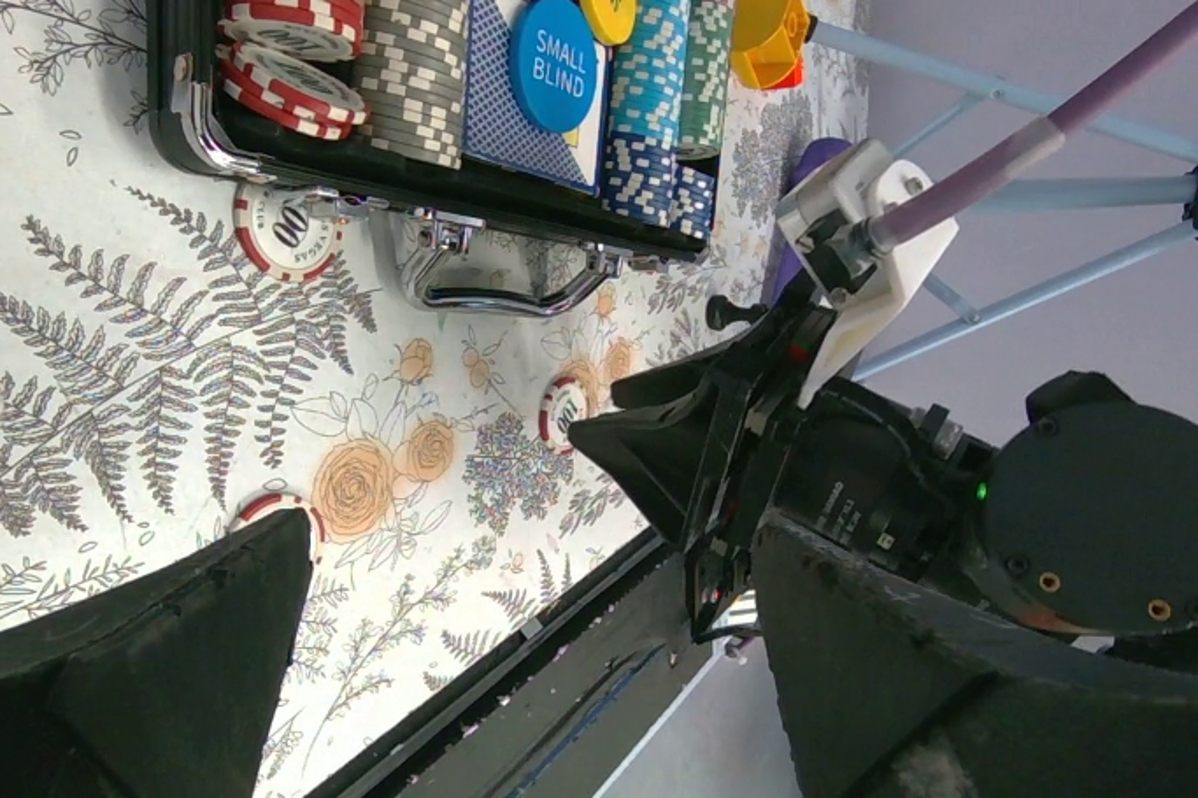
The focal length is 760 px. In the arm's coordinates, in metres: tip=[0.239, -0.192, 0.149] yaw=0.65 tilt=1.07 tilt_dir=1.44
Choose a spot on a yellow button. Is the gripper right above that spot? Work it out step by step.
Yellow button: pixel (765, 35)
Going straight down, the gripper lands at: (174, 433)
Error right in the picture ≈ 0.354 m
Error up in the picture ≈ 0.190 m
Picture right, in the arm's axes = (cos(yaw), sin(yaw)) = (cos(0.65), sin(0.65)) = (0.796, 0.605)
Picture up, in the arm's axes = (-sin(yaw), cos(yaw)) = (-0.605, 0.796)
Move = error right * picture right + error up * picture up = 0.354 * (0.796, 0.605) + 0.190 * (-0.605, 0.796) = (0.167, 0.365) m
Target = tip + move = (0.239, -0.192) + (0.167, 0.365) = (0.406, 0.173) m
Distance to move = sqrt(0.167^2 + 0.365^2) = 0.401 m
Lined up (within 0.02 m)? 0.401 >= 0.02, so no
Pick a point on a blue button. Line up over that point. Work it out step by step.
Blue button: pixel (555, 60)
Going straight down, the gripper lands at: (174, 433)
Error right in the picture ≈ 0.145 m
Error up in the picture ≈ 0.131 m
Picture right, in the arm's axes = (cos(yaw), sin(yaw)) = (cos(0.65), sin(0.65)) = (0.796, 0.605)
Picture up, in the arm's axes = (-sin(yaw), cos(yaw)) = (-0.605, 0.796)
Move = error right * picture right + error up * picture up = 0.145 * (0.796, 0.605) + 0.131 * (-0.605, 0.796) = (0.036, 0.192) m
Target = tip + move = (0.239, -0.192) + (0.036, 0.192) = (0.275, 0.000) m
Distance to move = sqrt(0.036^2 + 0.192^2) = 0.195 m
Lined up already (within 0.02 m)? 0.195 >= 0.02, so no
